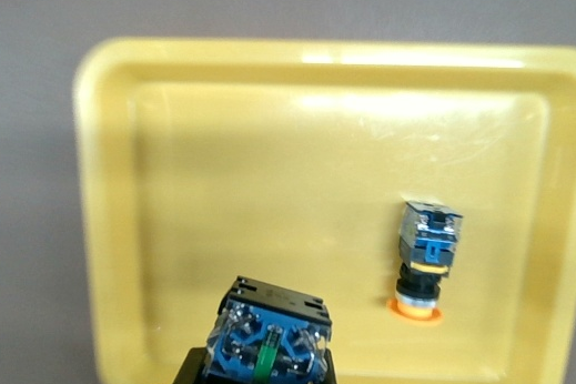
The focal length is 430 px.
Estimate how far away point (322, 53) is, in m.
0.259
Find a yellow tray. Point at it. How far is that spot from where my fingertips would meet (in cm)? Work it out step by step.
Where the fingertips would meet: pixel (259, 372), depth ≈ 16.4 cm
Yellow tray: pixel (266, 161), depth ≈ 29.9 cm
Ahead = object depth − fingertip depth = 29.9 − 16.4 = 13.5 cm
Right of the fingertips ≈ -0.4 cm
Down from the fingertips ≈ -9.8 cm
Distance = √(ahead² + right² + down²) = √(13.5² + (-0.4)² + (-9.8)²) = 16.7 cm
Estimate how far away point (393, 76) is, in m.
0.271
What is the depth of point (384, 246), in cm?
30.8
